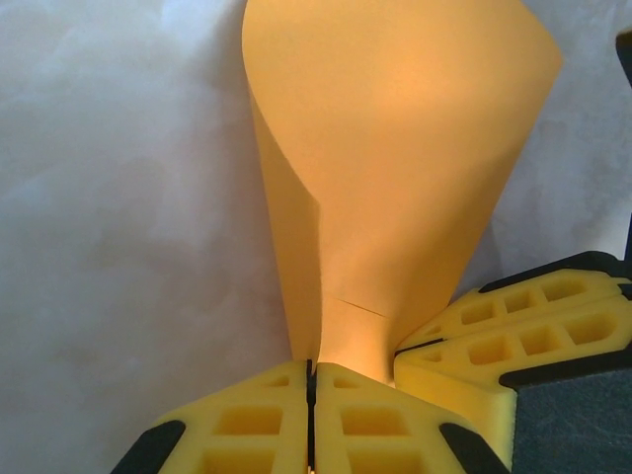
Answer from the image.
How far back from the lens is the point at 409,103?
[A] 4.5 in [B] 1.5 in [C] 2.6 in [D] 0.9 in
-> A
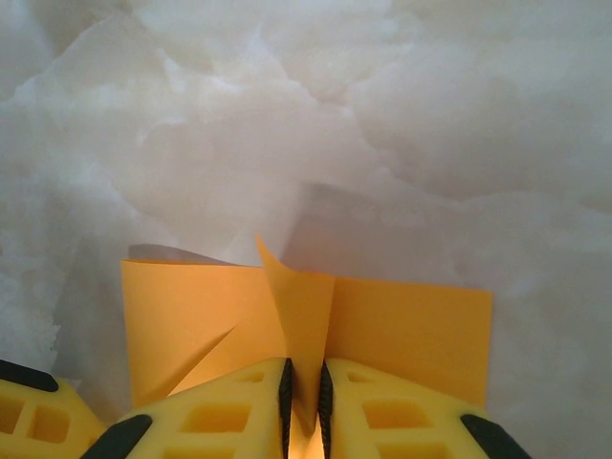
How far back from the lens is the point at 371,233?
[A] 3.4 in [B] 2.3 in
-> A
